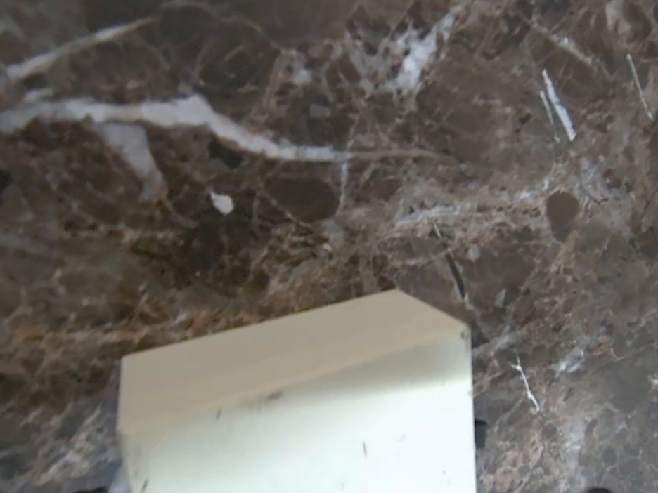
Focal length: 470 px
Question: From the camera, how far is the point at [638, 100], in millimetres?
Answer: 177

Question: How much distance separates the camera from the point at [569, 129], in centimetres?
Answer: 16.6

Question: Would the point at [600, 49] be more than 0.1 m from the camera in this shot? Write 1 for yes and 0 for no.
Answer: 1

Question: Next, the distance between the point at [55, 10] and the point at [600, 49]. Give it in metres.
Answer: 0.168

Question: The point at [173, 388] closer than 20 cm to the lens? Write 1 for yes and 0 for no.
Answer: 1

